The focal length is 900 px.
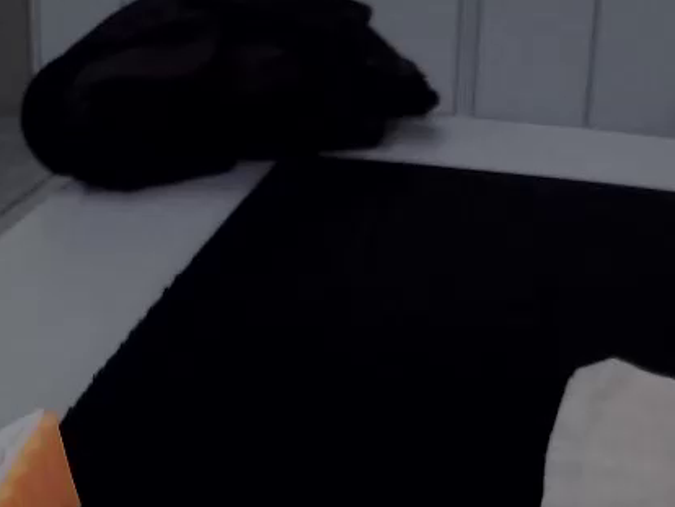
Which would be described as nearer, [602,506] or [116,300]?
[602,506]

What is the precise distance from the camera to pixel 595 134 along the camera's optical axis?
3.510 feet

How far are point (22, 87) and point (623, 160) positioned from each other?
3720 millimetres

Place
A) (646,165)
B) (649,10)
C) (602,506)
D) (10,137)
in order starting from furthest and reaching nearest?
(10,137) > (649,10) > (646,165) > (602,506)

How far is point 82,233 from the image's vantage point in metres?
0.765

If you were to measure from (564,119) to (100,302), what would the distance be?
309.9cm

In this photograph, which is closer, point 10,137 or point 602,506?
point 602,506

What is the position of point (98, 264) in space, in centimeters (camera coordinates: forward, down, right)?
(70.5, 0.8, -19.5)

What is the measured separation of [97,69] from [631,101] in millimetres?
2968

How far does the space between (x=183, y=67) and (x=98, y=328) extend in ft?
1.014

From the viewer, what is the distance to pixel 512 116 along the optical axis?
3.542m

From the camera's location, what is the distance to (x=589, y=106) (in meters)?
3.448

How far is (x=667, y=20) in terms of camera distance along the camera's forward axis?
321.8 cm

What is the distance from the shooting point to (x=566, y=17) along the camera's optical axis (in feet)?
10.883

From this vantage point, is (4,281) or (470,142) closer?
(4,281)

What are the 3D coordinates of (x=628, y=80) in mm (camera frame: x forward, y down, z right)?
(3363, -697, 1141)

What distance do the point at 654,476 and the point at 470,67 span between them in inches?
126.14

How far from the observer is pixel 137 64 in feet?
2.678

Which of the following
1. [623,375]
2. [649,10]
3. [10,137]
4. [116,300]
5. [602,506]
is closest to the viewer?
[602,506]

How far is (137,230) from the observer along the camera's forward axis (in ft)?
2.529

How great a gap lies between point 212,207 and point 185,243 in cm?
8.7

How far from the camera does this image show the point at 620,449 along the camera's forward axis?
450 mm

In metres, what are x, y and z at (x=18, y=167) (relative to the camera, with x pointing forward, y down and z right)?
(3.423, -0.361, -1.315)
